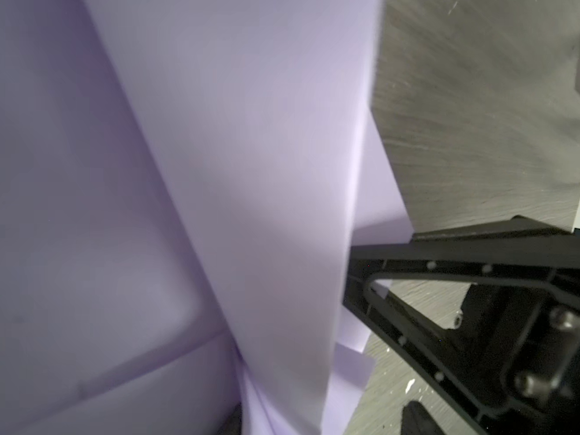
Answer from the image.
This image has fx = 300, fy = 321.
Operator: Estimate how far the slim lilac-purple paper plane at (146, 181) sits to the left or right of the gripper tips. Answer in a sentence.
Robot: I need to move sideways to line up with the slim lilac-purple paper plane at (146, 181), and the move is 4.2 centimetres left.
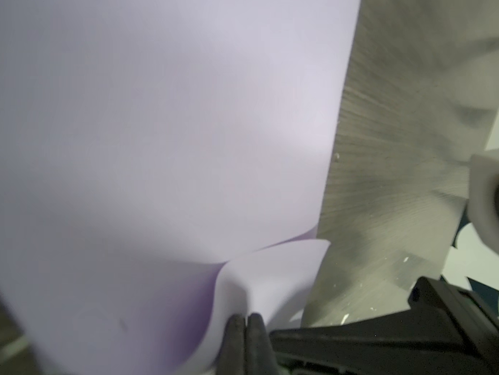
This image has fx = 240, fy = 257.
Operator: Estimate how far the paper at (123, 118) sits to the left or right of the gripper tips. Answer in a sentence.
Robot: I need to move sideways to line up with the paper at (123, 118), and the move is 2.5 centimetres left.
